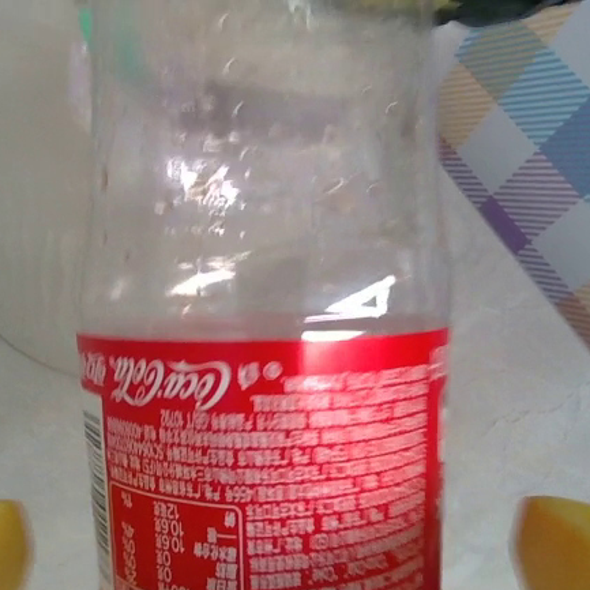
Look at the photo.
alignment offset from the gripper axis to the red label at (262, 448):
left by 0.1 centimeters, then up by 2.6 centimeters
